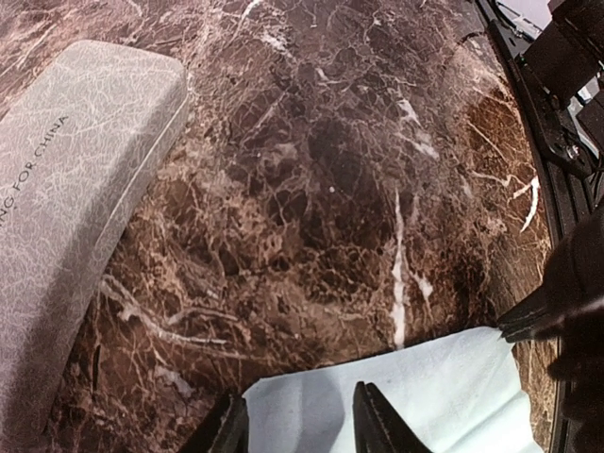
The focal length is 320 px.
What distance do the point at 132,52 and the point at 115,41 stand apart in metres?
0.075

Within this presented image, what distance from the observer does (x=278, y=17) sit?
188 mm

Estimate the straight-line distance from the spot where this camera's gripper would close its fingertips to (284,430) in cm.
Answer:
2.2

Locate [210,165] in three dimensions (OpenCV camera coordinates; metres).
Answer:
(-0.036, -0.027, 0.136)

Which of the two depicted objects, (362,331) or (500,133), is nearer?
(362,331)

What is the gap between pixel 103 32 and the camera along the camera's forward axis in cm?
15.8

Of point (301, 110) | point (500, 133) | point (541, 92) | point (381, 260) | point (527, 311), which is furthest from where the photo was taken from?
point (541, 92)

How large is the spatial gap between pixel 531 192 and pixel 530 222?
0.96 inches

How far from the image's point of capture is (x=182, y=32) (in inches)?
6.59

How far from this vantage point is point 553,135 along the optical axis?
0.639 ft

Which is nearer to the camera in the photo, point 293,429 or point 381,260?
point 293,429

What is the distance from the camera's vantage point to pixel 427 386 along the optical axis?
11.4 cm

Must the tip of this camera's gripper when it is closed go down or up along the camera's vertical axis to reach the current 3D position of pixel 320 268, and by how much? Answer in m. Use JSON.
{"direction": "up", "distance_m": 0.038}

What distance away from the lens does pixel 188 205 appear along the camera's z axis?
5.01 inches

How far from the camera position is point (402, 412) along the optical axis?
109mm

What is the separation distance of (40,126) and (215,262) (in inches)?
3.42

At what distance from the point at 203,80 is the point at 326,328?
0.442 feet

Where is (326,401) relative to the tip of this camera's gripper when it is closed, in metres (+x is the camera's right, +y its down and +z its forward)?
(0.009, 0.010, 0.015)

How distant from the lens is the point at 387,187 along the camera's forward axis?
5.88 inches

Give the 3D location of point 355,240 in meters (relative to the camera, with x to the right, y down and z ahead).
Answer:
(0.026, 0.005, 0.135)

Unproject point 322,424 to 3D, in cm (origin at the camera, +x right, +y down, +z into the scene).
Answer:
(1.0, 7.2, 10.3)

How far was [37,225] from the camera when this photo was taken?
0.257 ft

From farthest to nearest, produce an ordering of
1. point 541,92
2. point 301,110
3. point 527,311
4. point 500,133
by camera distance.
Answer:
point 541,92 → point 500,133 → point 301,110 → point 527,311

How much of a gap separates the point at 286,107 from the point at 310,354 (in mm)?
116

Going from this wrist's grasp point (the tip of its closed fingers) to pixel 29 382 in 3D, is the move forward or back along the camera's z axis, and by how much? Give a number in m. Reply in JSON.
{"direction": "back", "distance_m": 0.025}

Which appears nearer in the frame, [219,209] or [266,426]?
[266,426]

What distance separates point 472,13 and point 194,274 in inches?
15.05
